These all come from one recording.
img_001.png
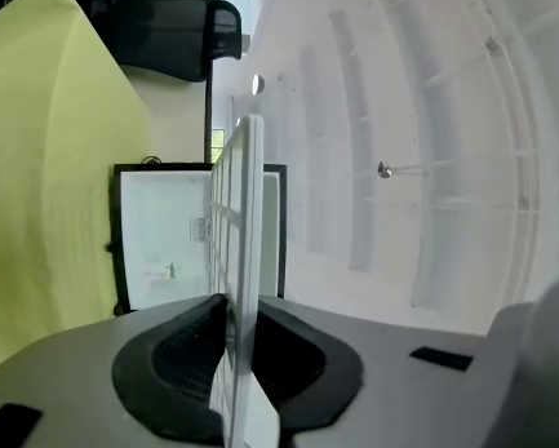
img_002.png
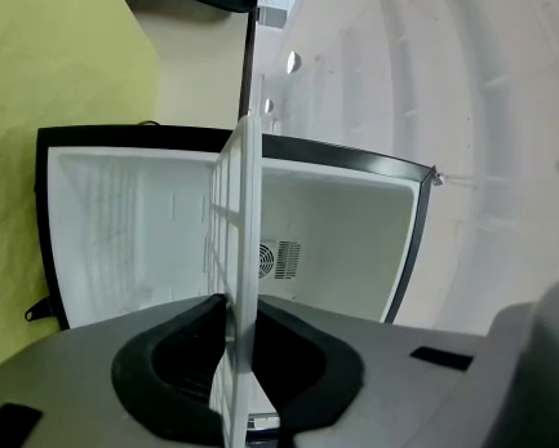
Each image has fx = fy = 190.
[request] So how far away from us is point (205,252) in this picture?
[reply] 364 mm
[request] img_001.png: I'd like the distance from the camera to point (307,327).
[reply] 78 mm
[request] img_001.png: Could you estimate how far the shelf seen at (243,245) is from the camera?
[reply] 90 mm
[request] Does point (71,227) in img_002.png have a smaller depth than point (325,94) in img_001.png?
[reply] yep
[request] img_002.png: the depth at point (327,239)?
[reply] 404 mm
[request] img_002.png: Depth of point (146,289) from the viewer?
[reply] 341 mm
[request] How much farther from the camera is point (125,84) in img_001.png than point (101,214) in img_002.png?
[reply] 203 mm
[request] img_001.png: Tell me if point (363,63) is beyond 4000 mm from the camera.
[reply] nope
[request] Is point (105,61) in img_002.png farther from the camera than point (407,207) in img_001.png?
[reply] nope
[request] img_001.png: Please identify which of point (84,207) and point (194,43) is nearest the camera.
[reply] point (84,207)
